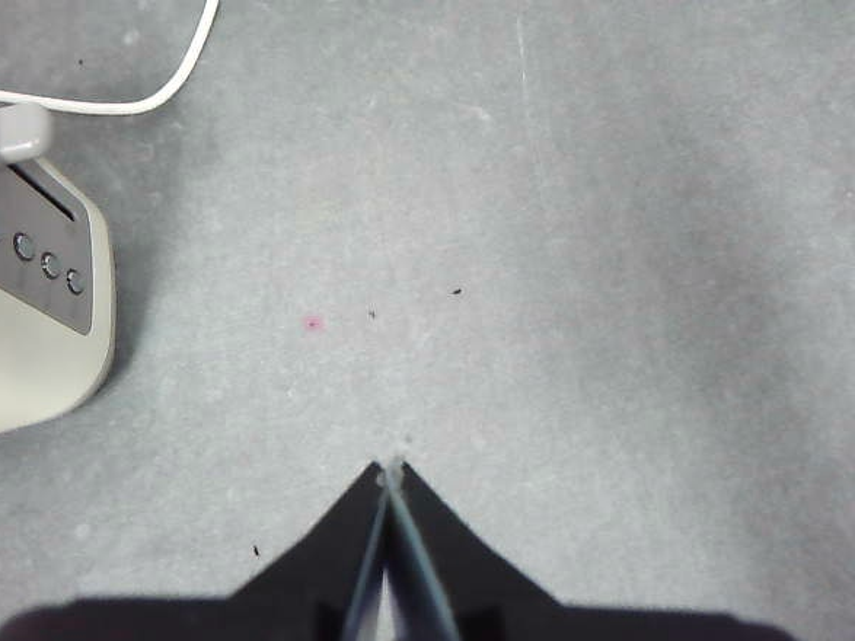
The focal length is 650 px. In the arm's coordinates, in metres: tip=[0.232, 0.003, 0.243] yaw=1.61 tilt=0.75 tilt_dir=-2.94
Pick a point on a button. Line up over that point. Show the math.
Button: at (18, 134)
Spot straight below the gripper: (457, 550)
Error right in the picture ≈ -0.178 m
Error up in the picture ≈ 0.162 m
Picture right, in the arm's axes = (cos(yaw), sin(yaw)) = (cos(1.61), sin(1.61)) = (-0.039, 0.999)
Picture up, in the arm's axes = (-sin(yaw), cos(yaw)) = (-0.999, -0.039)
Move = error right * picture right + error up * picture up = -0.178 * (-0.039, 0.999) + 0.162 * (-0.999, -0.039) = (-0.155, -0.184) m
New position = tip + move = (0.232, 0.003) + (-0.155, -0.184) = (0.077, -0.181) m
Distance to move = sqrt((-0.155)^2 + (-0.184)^2) = 0.241 m
Lined up to begin with (within 0.02 m)? 0.241 >= 0.02, so no
